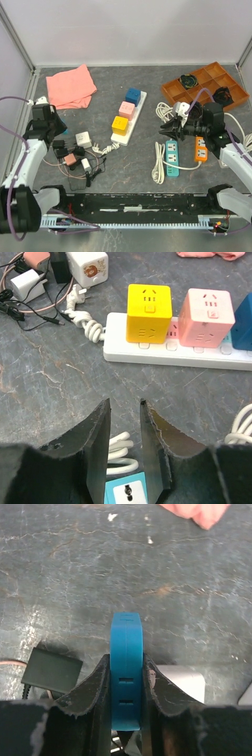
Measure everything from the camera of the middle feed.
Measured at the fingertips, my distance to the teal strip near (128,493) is 15.6 centimeters.
